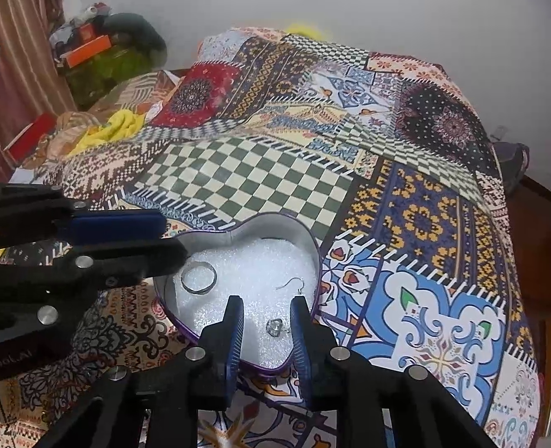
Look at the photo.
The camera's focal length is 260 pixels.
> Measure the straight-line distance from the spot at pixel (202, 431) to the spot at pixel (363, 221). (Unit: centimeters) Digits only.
19.1
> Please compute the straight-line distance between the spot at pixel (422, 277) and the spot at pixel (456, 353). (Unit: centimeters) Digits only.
6.7
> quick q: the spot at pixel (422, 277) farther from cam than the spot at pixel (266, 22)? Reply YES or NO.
NO.
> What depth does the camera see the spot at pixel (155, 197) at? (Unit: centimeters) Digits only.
22.5
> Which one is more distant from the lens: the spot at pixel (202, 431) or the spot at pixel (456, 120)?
spot at pixel (456, 120)
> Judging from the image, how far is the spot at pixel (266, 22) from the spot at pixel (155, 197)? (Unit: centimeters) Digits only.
136.9
